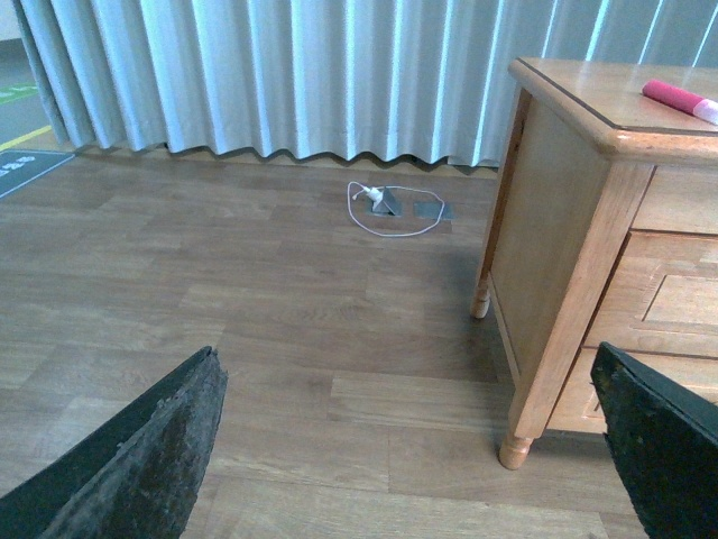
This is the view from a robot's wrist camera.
- the surface at (149, 65) to the surface at (671, 213) depth separation: 115.0 cm
- viewer distance to the floor near (281, 314): 98.5 cm
- depth at the surface at (242, 106): 166.1 cm
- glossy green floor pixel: Not found
